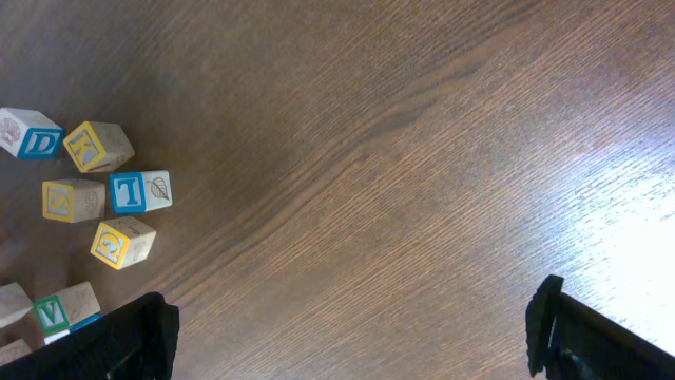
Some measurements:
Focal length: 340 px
[request] what is distance of point (22, 40) to the camera
A) 7.1 cm
B) 14.7 cm
C) 30.3 cm
[reply] C
[request] Please tell me the depth of point (223, 247) as seen from the camera.
A) 28.5 cm
B) 119.8 cm
C) 58.4 cm
[reply] A
[request] In three-dimensional space, how far apart are point (174, 303) and point (188, 146)?
A) 6.4 cm
B) 13.9 cm
[reply] B
[request] Roughly how far is point (223, 247) from point (22, 40) in the actual scene?
A) 12.7 cm
B) 6.2 cm
C) 3.0 cm
D) 26.0 cm
[reply] D
